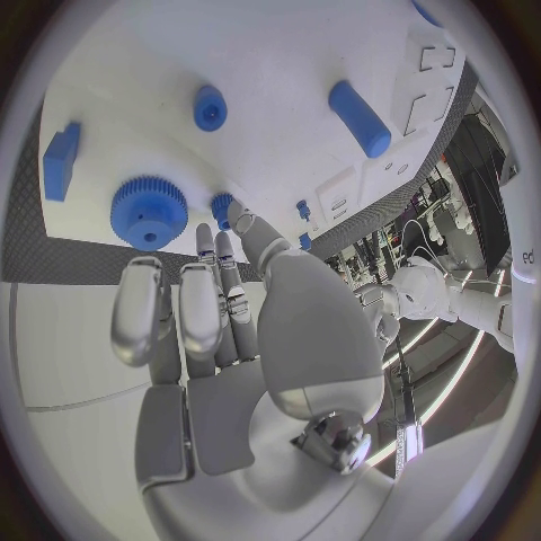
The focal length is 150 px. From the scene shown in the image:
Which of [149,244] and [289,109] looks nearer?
[289,109]

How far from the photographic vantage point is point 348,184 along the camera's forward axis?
0.168 m

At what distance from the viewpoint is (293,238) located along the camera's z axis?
28.3 cm

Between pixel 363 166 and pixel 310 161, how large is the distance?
0.083 meters

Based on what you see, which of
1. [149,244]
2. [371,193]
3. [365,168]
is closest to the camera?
[149,244]

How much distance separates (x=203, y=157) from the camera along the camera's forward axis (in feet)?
0.274

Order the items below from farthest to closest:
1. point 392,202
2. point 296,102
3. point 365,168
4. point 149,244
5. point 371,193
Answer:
point 392,202 → point 371,193 → point 365,168 → point 149,244 → point 296,102

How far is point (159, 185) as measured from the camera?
0.264ft

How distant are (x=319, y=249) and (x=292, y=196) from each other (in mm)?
314

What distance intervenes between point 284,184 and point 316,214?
10.6 cm

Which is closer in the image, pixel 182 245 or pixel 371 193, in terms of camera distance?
pixel 182 245

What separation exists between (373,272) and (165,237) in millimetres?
861

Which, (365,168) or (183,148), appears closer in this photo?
(183,148)

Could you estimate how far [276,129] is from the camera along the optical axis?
0.086m

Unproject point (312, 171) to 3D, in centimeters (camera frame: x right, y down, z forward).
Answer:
(4.9, -8.1, 14.0)

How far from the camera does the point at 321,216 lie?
0.795ft

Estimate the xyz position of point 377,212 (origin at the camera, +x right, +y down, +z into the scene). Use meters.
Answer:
(0.310, -0.130, 0.343)

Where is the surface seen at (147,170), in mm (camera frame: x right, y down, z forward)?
(-75, -51, 72)

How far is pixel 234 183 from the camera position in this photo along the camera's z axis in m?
0.119

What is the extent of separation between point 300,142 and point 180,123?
8.7 centimetres

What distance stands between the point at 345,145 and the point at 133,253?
0.776 feet

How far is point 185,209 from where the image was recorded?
0.350 ft

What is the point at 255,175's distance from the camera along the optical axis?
119 mm
